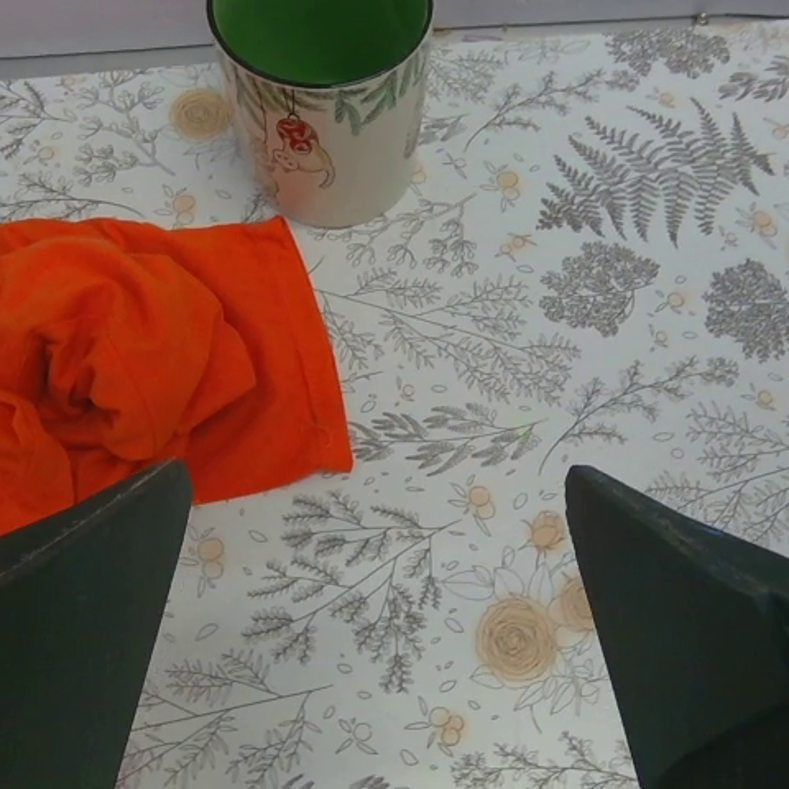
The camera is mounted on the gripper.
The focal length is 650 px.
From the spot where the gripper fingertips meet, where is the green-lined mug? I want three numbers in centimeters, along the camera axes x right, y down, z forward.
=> (-2.5, -14.9, 13.0)
